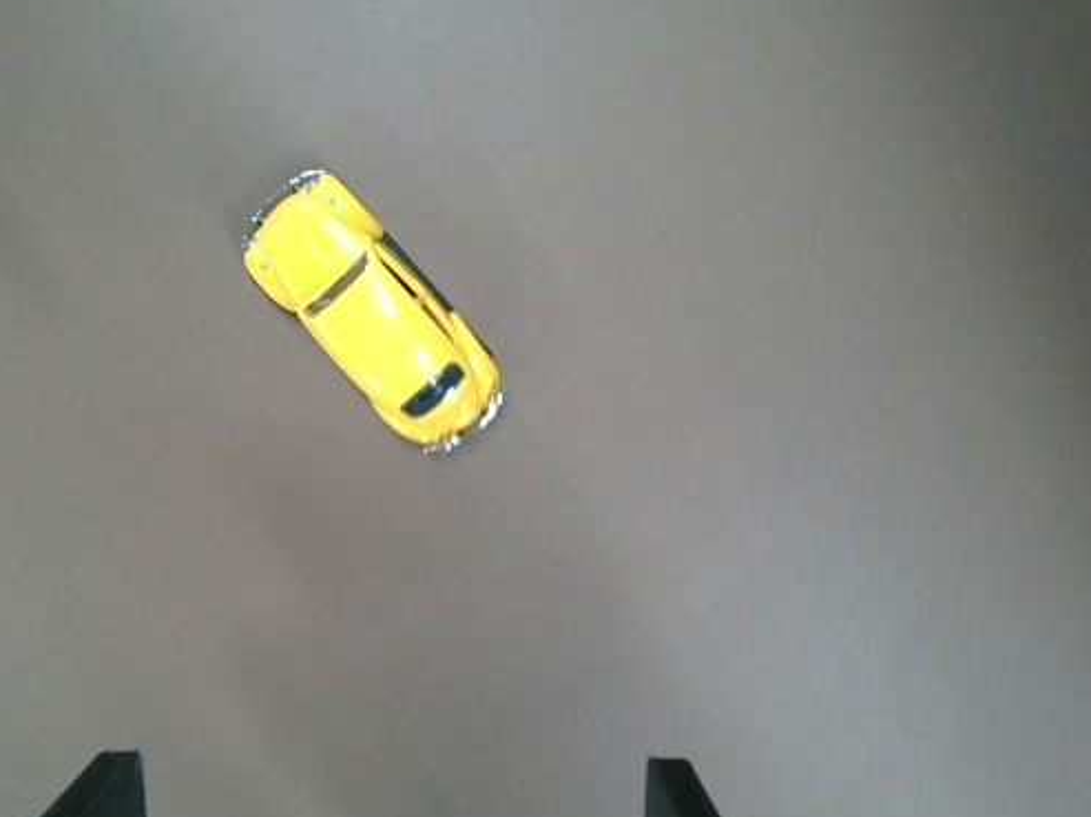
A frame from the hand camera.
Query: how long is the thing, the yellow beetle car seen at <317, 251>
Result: 112 millimetres.
